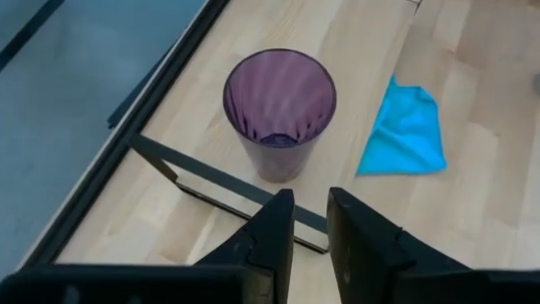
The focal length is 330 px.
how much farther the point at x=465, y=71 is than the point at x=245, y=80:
0.221 m
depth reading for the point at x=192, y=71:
0.503 m
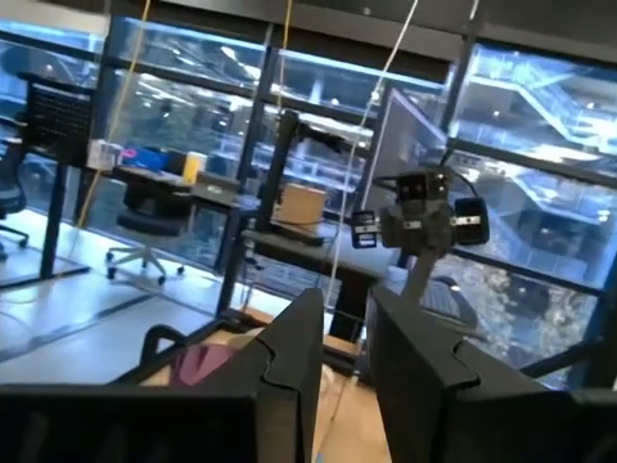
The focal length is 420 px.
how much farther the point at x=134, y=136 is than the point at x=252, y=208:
1.557 m
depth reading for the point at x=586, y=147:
2.773 m
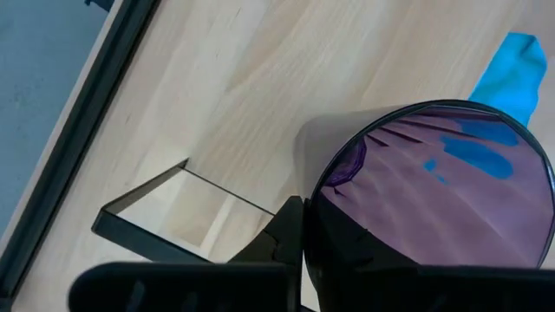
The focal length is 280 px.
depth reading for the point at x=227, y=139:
0.248 m
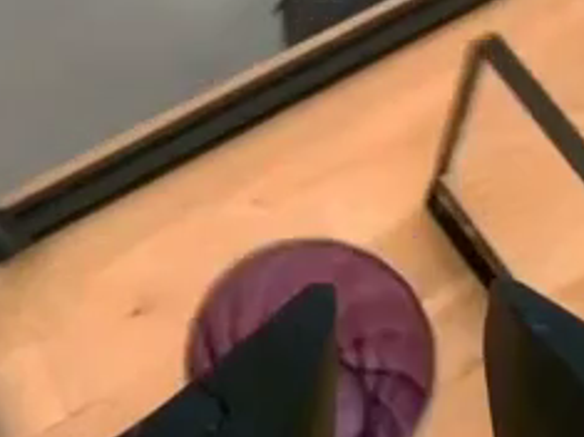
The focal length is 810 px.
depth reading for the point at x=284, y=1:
0.943 m
